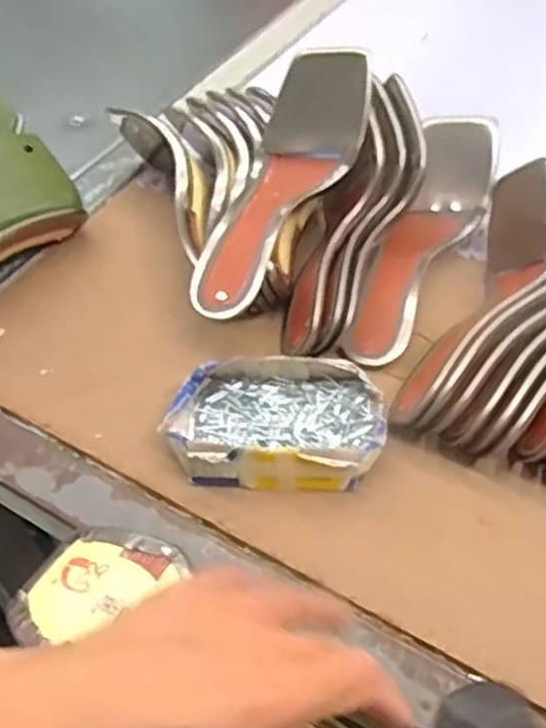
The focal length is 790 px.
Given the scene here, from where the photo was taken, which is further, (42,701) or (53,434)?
(53,434)

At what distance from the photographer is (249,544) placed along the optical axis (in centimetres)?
45.1

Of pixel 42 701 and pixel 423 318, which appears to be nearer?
pixel 42 701

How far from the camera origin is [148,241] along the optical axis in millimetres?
620

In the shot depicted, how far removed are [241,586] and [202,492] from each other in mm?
159

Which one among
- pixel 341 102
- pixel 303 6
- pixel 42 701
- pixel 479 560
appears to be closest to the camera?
pixel 42 701

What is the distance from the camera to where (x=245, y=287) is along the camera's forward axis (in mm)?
528

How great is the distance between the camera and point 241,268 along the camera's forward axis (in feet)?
1.78

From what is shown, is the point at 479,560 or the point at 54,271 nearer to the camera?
the point at 479,560

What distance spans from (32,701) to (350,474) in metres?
0.25

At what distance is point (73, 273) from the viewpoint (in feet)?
1.98

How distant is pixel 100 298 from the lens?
0.58 meters

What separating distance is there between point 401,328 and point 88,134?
15.50 inches

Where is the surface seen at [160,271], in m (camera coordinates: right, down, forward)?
(-0.084, -0.067, 0.597)

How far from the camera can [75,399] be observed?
0.53m

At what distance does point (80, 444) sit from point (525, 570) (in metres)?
0.28

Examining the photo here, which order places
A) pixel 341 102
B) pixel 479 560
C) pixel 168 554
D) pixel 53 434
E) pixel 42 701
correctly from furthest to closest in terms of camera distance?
pixel 341 102
pixel 53 434
pixel 479 560
pixel 168 554
pixel 42 701

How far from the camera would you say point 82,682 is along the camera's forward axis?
25.2 centimetres

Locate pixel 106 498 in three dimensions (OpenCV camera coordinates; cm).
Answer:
(-10.1, 8.2, 47.4)

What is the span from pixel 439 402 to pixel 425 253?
16.3 cm

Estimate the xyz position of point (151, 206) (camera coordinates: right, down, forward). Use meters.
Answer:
(-0.100, -0.127, 0.661)

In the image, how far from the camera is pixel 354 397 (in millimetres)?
503

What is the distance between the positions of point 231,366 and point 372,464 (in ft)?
0.37
